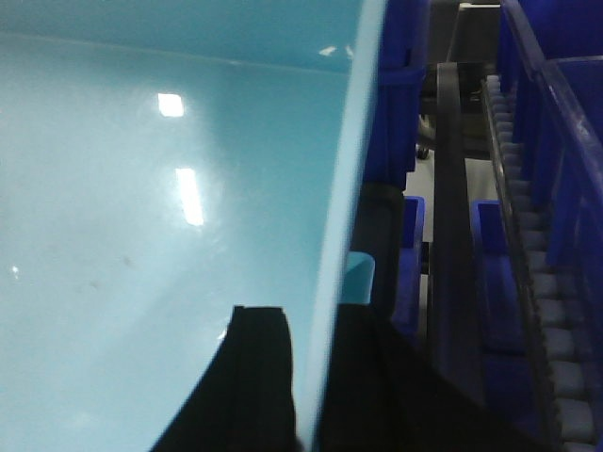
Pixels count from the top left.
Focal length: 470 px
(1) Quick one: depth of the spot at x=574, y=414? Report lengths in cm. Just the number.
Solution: 38.6
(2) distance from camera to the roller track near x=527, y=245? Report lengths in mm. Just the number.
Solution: 535
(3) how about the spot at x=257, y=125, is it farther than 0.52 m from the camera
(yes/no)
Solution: No.
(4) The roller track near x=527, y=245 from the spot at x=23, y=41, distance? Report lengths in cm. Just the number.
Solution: 51.3
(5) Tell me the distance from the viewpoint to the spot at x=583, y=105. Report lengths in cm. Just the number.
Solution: 52.8
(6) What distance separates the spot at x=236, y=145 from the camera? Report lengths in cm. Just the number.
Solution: 21.9
